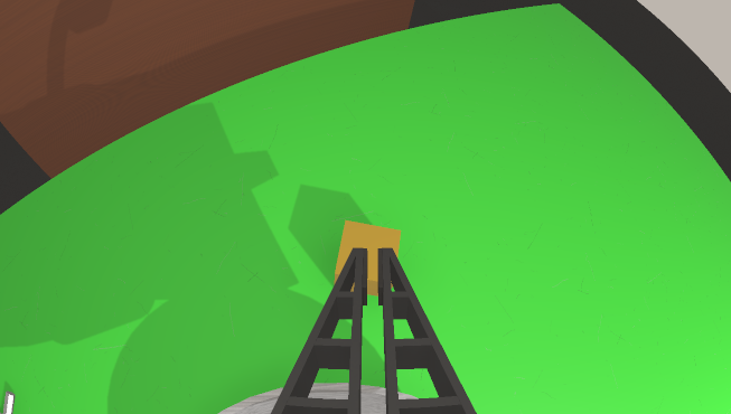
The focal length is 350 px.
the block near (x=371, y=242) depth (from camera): 7.0 inches.
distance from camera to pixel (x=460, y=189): 9.2 inches.
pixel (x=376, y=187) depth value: 9.0 inches.
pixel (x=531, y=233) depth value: 8.8 inches.
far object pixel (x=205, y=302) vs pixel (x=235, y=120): Pixel (x=235, y=120).
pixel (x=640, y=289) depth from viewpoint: 8.2 inches.
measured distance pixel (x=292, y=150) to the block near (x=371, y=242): 3.8 inches.
